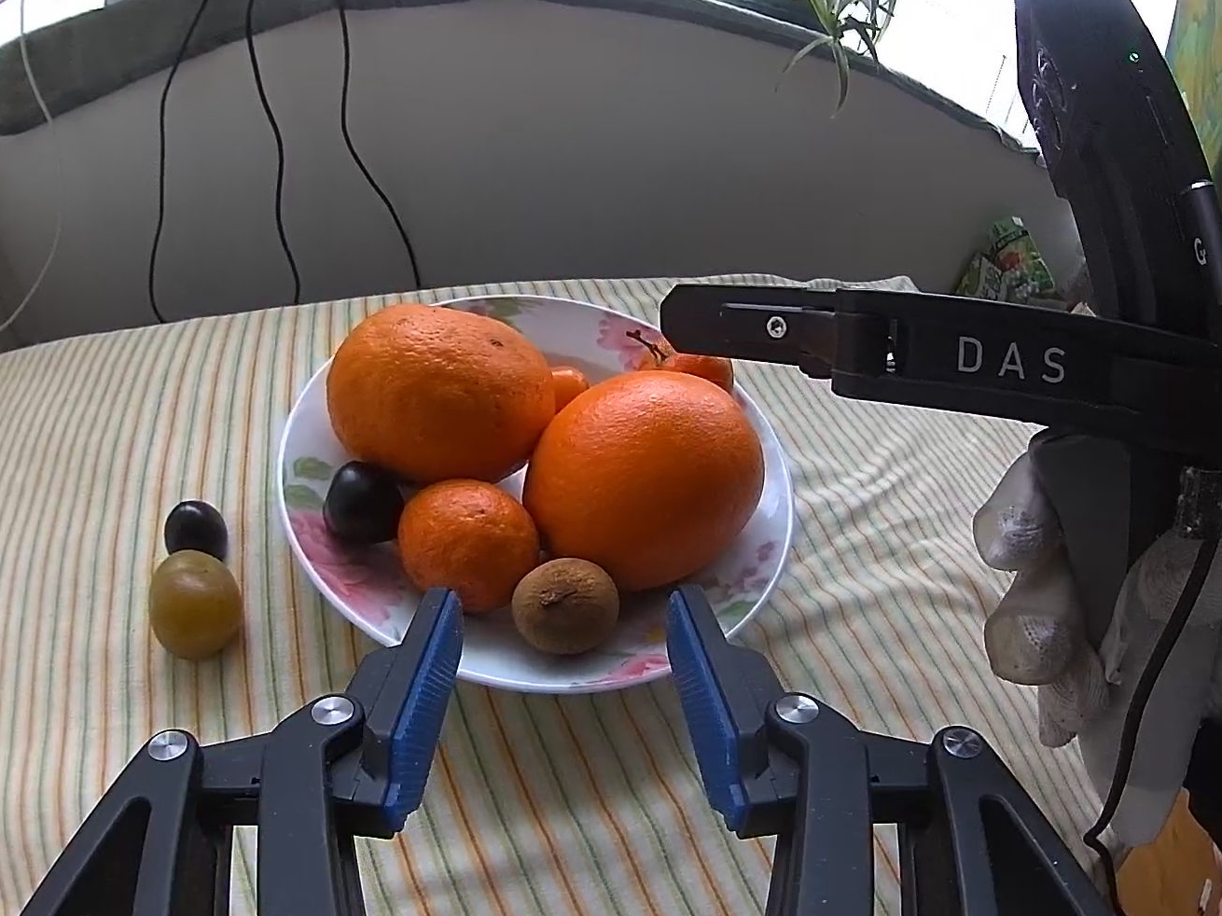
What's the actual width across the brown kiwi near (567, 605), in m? Just about 0.027 m.
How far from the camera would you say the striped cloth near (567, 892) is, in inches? Maybe 4.7 in.
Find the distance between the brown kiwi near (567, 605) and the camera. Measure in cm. I'd estimate 13.7 cm.
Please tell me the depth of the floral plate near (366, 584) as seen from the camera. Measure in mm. The camera is 153 mm from the floral plate near (366, 584).
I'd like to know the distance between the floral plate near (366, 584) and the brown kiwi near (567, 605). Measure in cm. Around 5.9 cm.
